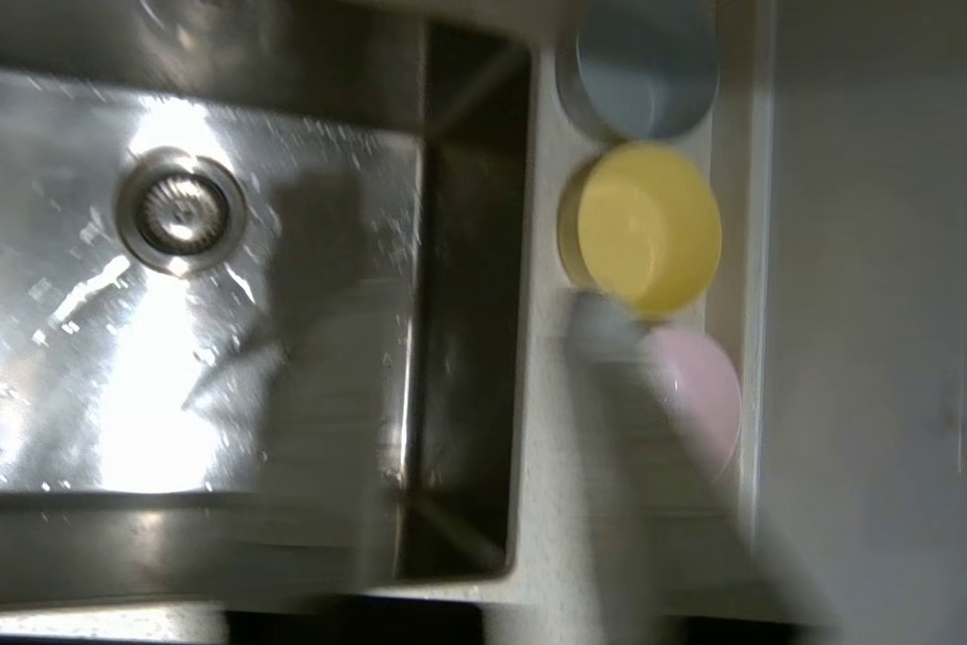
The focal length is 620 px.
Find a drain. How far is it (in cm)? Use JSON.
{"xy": [179, 215], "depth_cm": 60.1}
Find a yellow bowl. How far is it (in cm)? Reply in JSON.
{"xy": [638, 209], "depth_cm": 48.7}
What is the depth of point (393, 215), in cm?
67.1
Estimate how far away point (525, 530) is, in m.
0.450
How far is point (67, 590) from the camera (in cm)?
39.0
